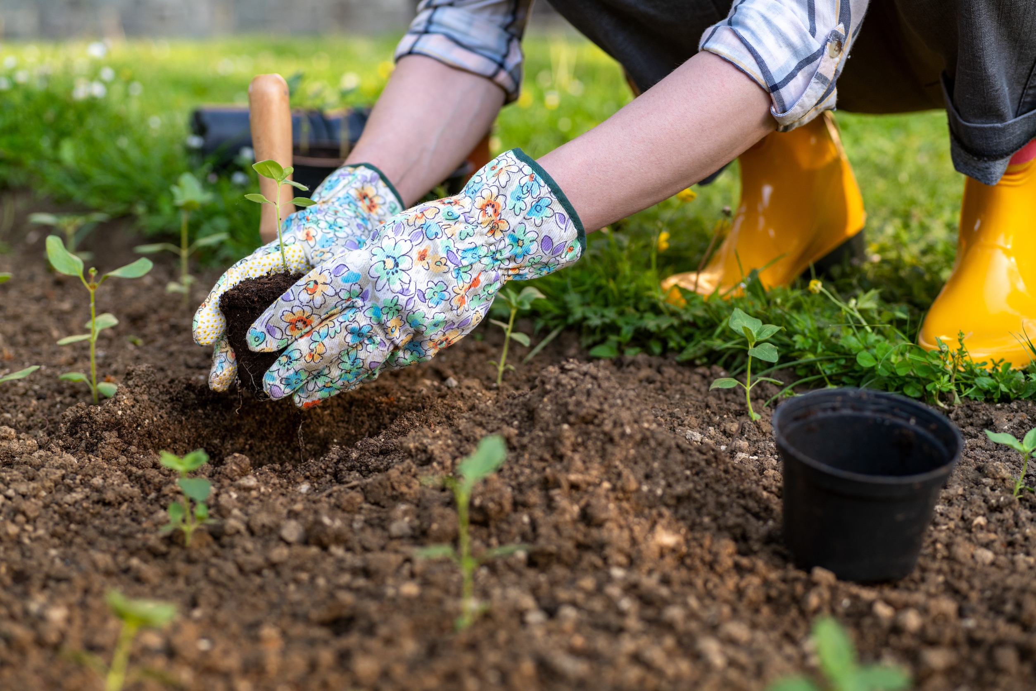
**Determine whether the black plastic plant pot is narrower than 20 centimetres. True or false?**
True.

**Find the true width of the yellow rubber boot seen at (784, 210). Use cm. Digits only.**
10.2

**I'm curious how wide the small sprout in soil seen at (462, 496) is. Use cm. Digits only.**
5.5

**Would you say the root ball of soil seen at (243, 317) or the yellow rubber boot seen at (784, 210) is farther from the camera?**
yellow rubber boot

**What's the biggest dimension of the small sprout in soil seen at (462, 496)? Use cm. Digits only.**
9.6

